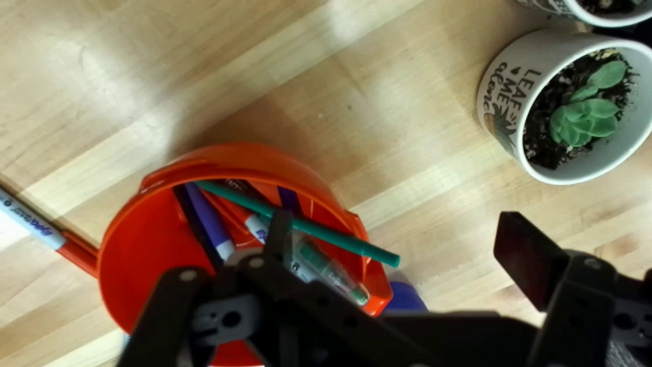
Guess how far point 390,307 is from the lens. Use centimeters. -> Close to 30.0 cm.
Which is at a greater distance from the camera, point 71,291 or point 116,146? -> That would be point 71,291.
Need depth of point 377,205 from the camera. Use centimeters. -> Approximately 28.3 cm.
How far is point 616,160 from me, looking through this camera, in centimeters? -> That's 21.5 cm.
